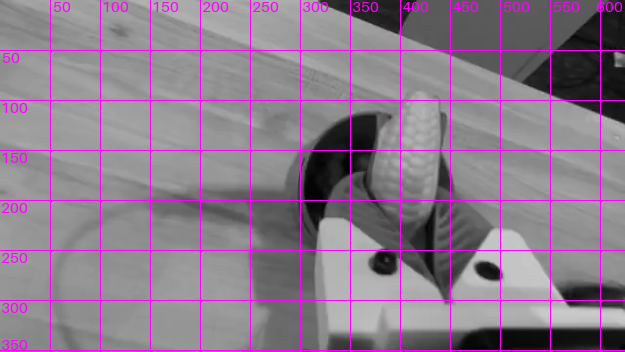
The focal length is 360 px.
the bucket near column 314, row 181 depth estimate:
34 cm
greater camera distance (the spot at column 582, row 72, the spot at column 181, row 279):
the spot at column 582, row 72
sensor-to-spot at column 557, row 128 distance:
48 cm
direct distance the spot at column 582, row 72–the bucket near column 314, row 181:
195 cm
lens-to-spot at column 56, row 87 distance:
36 cm
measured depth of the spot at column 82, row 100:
36 cm
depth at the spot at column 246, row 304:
35 cm
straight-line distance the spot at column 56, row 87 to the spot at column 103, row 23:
8 cm
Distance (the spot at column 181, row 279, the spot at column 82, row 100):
21 cm
